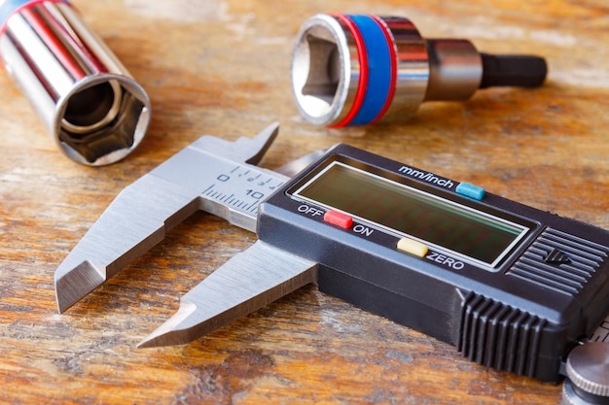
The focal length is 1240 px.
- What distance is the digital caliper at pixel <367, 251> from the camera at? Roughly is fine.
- 234 millimetres
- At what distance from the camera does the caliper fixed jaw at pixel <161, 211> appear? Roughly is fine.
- 257 millimetres
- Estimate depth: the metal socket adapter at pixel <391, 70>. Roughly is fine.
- 282 millimetres
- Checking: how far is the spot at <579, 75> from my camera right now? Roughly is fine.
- 319 millimetres
